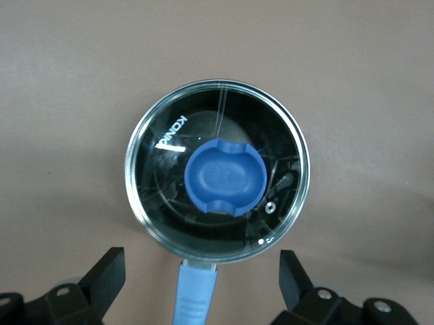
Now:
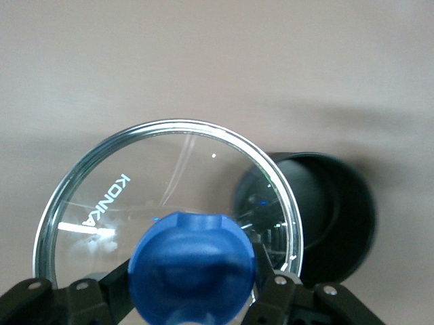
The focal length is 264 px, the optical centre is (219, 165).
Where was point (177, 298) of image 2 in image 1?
moved
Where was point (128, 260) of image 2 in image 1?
on the gripper
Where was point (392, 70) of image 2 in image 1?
[351, 37]
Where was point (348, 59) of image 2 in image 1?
[306, 15]
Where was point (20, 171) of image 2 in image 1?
out of view
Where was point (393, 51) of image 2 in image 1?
[354, 17]
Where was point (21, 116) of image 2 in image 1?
out of view
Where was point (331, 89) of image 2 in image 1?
[284, 43]
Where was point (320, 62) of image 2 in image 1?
[276, 13]
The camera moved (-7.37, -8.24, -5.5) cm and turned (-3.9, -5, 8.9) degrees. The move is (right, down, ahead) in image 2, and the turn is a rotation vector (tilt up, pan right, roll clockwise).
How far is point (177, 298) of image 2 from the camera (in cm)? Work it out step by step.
Match in image 1: it moved, so can't triangulate
Depth ≈ 12.1 cm
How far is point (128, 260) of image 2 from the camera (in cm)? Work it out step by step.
Match in image 1: it moves with the camera, so can't triangulate
Depth ≈ 13.5 cm
